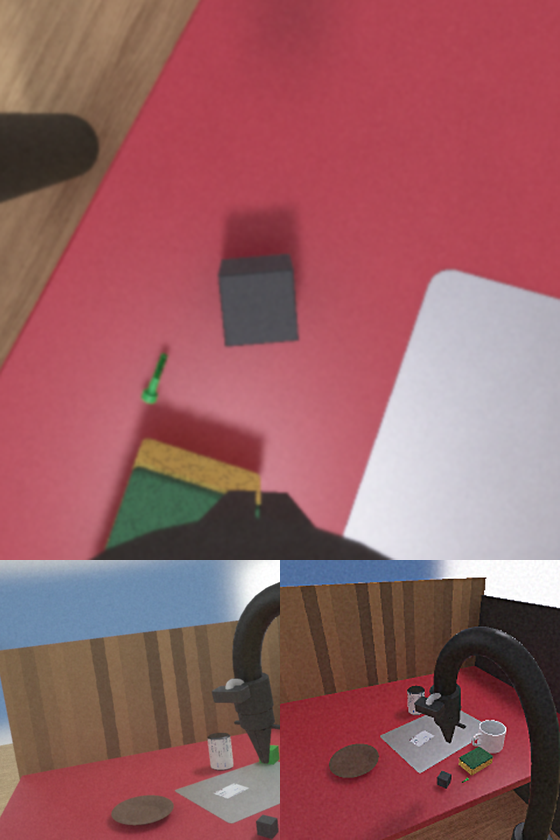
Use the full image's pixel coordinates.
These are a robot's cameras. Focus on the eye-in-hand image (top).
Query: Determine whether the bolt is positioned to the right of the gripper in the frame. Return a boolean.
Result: False
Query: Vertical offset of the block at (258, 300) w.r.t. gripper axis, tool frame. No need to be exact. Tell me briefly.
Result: Move 41 millimeters up.
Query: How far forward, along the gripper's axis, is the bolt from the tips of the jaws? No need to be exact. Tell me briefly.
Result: 146 millimeters or so.
